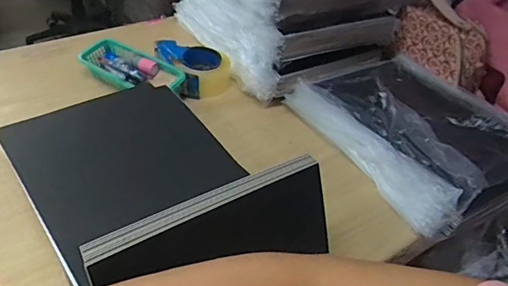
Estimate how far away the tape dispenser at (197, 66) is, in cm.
90.7
